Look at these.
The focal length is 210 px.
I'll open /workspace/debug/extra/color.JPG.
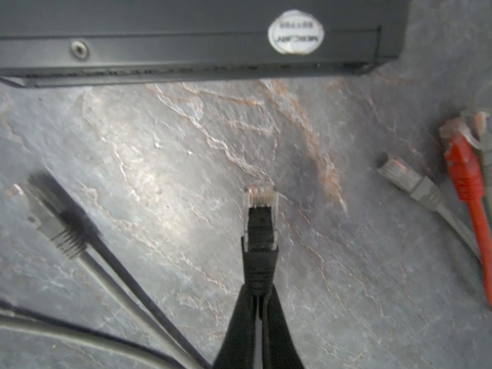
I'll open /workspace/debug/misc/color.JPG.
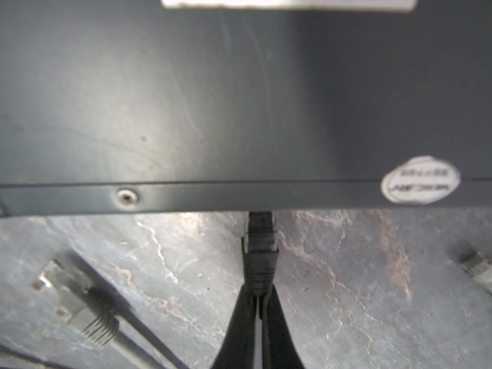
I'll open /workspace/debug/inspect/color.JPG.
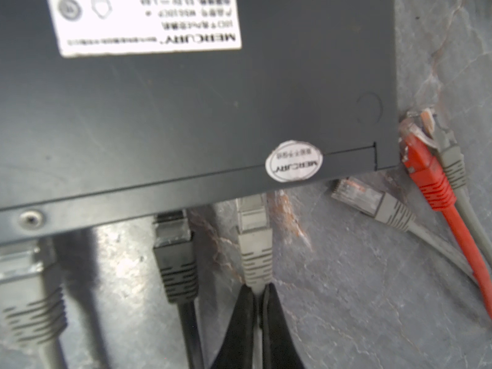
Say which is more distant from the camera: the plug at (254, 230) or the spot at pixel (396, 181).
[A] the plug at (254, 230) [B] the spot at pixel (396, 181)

[B] the spot at pixel (396, 181)

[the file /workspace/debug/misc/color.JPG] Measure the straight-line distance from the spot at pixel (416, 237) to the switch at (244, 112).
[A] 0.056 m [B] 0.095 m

[B] 0.095 m

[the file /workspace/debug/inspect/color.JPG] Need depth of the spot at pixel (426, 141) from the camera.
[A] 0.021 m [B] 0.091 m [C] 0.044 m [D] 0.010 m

[B] 0.091 m

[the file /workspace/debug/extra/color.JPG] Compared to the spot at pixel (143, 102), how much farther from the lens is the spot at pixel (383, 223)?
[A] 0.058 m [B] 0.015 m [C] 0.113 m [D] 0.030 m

[D] 0.030 m

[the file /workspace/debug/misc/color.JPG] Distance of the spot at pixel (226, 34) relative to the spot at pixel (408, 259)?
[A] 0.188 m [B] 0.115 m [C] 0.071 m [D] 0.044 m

[B] 0.115 m

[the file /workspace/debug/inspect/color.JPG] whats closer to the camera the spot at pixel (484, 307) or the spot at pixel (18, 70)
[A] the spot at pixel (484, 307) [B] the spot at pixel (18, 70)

[B] the spot at pixel (18, 70)

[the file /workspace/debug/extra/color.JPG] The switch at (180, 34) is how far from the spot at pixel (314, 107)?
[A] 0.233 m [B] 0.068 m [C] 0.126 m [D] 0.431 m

[B] 0.068 m

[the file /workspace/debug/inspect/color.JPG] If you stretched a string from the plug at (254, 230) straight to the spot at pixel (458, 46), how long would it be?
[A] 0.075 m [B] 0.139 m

[B] 0.139 m

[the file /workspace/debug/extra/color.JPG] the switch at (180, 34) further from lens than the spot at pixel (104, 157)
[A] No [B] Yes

[A] No

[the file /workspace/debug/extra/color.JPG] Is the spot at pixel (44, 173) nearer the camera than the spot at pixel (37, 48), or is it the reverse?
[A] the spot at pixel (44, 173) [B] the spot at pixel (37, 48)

[B] the spot at pixel (37, 48)

